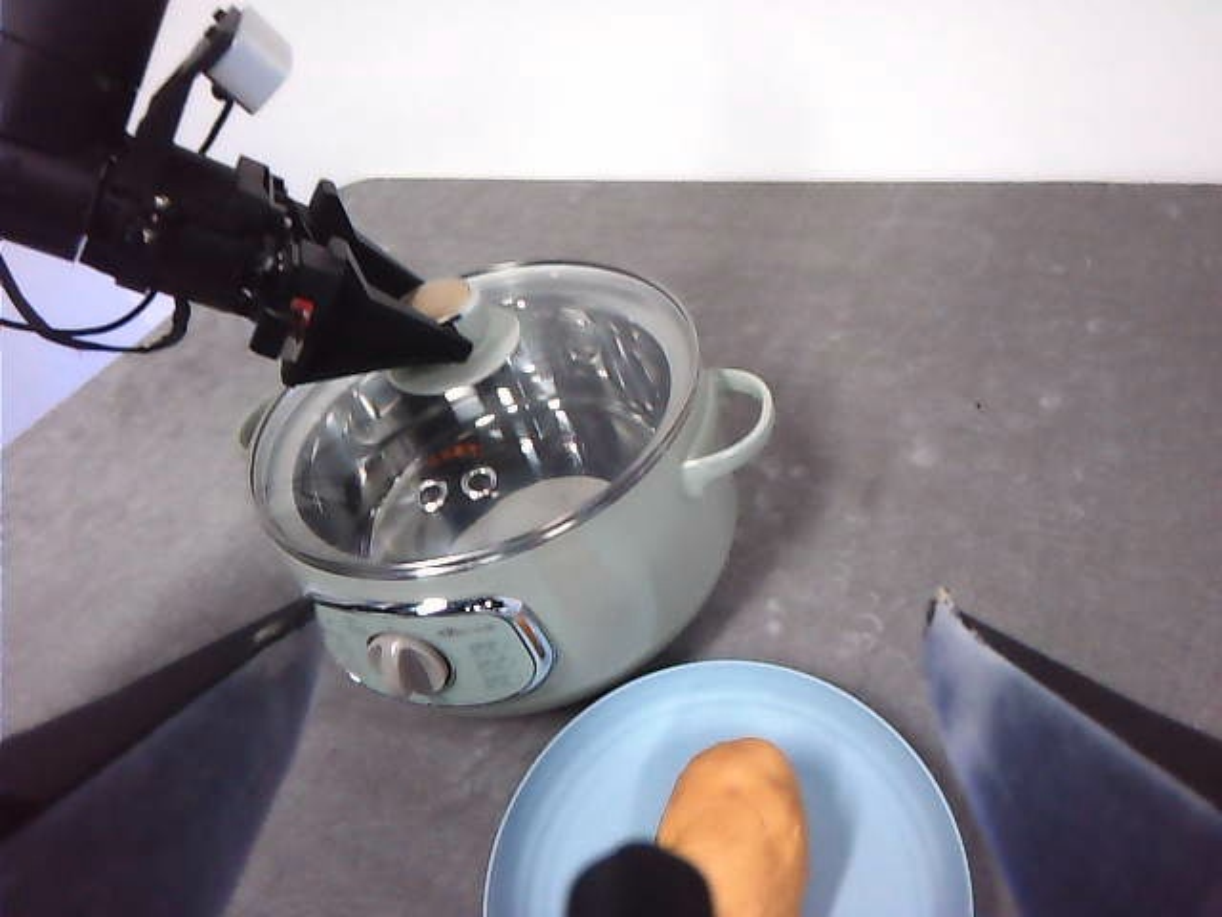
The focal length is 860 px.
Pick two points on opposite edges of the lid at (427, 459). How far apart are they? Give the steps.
Physical size ≈ 22.7 cm
Edge pixels: (285, 549), (676, 303)
Size in pixels = sqrt((676 - 285)^2 + (549 - 303)^2) = 462 px
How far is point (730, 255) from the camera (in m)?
0.740
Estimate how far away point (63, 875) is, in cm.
7.7
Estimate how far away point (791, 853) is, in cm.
33.2
